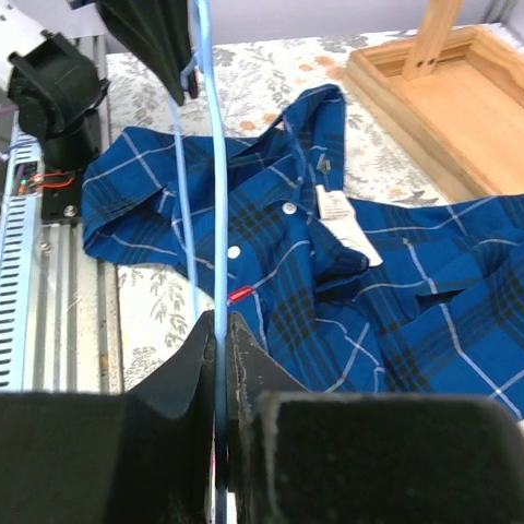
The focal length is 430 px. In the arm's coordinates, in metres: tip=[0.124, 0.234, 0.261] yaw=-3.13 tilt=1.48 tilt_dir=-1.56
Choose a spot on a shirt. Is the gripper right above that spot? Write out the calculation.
Shirt: at (462, 311)
Going straight down, the gripper lands at: (220, 460)
Gap right in the picture ~ 0.215 m
Gap up in the picture ~ 0.114 m
Picture right, in the arm's axes = (cos(yaw), sin(yaw)) = (cos(-3.13), sin(-3.13)) = (-1.000, -0.012)
Picture up, in the arm's axes = (-sin(yaw), cos(yaw)) = (0.012, -1.000)
Move = gap right * picture right + gap up * picture up = 0.215 * (-1.000, -0.012) + 0.114 * (0.012, -1.000) = (-0.214, -0.117) m
Target = tip + move = (0.124, 0.234) + (-0.214, -0.117) = (-0.090, 0.117) m
Distance to move = sqrt((-0.214)**2 + (-0.117)**2) = 0.244 m
Lined up (within 0.02 m)? 0.244 >= 0.02, so no
